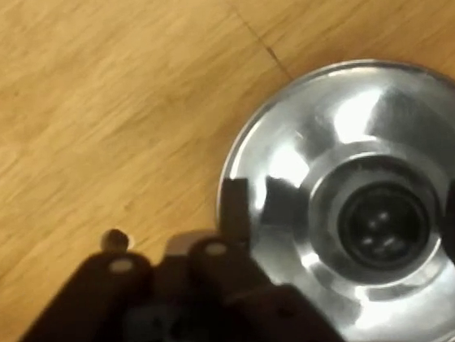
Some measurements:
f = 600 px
gripper aperture needed for the black knob? In centimetres, please. Digits only.
=> 2.4
How far off is the black knob from whoever took this picture? In centimetres, please. Digits only.
=> 17.3
Taking depth into account, what's the distance between the lid @ (x=366, y=108) and the black knob @ (x=385, y=225)? In centimetres, please. Digits only.
=> 3.5
